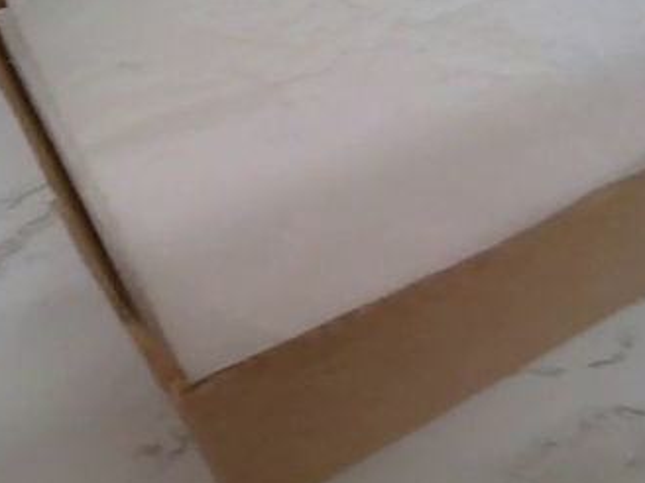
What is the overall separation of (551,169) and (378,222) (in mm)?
45

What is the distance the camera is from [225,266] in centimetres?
18.3

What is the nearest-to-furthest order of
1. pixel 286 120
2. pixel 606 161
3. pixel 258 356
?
pixel 258 356 < pixel 606 161 < pixel 286 120

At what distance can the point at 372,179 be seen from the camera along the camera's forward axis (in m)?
0.20

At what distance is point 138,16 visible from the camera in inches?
10.14

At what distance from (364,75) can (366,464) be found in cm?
11.2

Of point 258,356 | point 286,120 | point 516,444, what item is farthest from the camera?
point 286,120

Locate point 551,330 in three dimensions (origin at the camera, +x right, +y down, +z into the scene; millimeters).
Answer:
(51, 20, 173)

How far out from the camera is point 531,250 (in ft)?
0.46

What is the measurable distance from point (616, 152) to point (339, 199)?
0.07 m

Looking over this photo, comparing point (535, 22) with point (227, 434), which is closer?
point (227, 434)

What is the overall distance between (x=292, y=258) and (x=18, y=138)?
0.13m

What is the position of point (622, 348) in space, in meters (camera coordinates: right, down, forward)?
(0.071, 0.026, 0.182)

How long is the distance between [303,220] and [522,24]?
0.10 m

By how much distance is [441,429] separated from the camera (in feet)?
0.57

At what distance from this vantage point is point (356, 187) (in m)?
0.20

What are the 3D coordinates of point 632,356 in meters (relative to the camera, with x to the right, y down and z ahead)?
(0.073, 0.027, 0.180)

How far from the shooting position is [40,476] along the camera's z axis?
0.585 ft

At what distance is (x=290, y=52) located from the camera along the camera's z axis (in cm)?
23.7

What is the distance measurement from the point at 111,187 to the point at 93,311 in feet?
0.11

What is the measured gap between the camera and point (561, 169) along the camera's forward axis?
0.629 ft

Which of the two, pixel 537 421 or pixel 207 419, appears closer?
pixel 207 419

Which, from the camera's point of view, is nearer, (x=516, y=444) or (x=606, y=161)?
(x=516, y=444)
